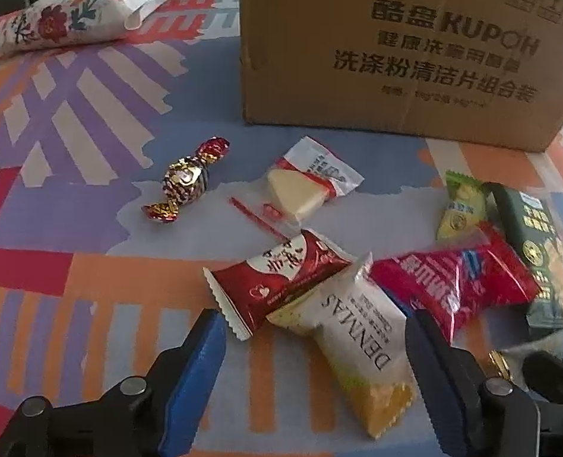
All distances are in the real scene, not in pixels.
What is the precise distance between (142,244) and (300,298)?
3.32 inches

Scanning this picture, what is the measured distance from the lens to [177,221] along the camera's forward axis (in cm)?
18.0

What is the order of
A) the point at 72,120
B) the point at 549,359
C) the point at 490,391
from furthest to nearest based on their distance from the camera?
the point at 72,120 > the point at 549,359 > the point at 490,391

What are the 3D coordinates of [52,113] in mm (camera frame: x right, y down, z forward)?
(-185, -90, 239)

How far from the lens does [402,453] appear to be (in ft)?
0.383

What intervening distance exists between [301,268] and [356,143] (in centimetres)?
10.6

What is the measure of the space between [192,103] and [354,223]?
0.143 meters

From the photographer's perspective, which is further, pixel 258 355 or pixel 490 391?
pixel 258 355

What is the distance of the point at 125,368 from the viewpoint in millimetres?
135

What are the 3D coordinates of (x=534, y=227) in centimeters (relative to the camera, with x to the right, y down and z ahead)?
(13.3, 0.0, 15.9)

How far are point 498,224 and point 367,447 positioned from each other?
12.5 cm

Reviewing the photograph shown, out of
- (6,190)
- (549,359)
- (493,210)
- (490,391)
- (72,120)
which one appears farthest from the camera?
(72,120)

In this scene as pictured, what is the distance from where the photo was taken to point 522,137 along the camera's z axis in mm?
213

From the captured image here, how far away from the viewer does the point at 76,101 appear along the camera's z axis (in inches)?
9.75

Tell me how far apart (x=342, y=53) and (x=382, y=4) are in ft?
0.117

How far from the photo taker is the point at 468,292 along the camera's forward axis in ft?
0.453

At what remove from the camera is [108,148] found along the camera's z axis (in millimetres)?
213

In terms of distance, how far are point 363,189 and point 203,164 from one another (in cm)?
8.7

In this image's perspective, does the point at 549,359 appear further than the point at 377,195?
No

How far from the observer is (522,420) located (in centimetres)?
5.6

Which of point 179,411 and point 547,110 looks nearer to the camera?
point 179,411

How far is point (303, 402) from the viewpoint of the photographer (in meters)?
0.130

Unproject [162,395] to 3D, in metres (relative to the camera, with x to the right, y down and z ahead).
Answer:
(-0.028, 0.039, 0.076)
